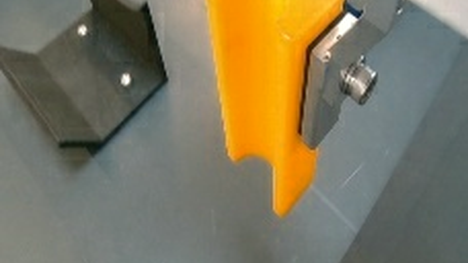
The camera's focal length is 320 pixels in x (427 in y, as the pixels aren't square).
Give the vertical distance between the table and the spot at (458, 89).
Approximately 2.2 cm
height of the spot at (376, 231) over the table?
Approximately 2.0 cm
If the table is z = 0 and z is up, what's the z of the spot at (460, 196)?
Approximately 5.6 cm
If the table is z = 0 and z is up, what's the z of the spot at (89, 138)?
Approximately 1.5 cm
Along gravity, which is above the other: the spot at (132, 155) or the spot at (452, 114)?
The spot at (452, 114)
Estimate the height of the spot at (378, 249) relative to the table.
Approximately 2.7 cm
